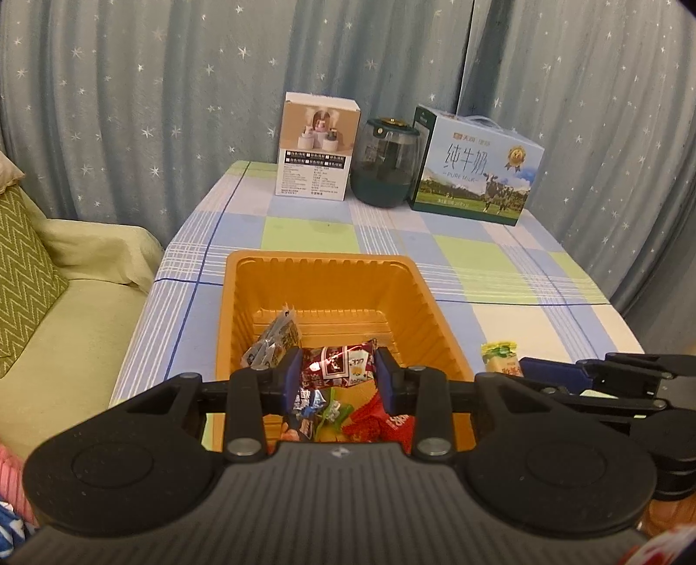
Question: what depth is point (126, 182) at
Round it. Don't use digits.
Answer: Eighty centimetres

Question: the camera and point (303, 198) less than 100 centimetres apart?
Answer: Yes

Question: between point (102, 201) and point (227, 102) which is further from camera
Answer: Point (102, 201)

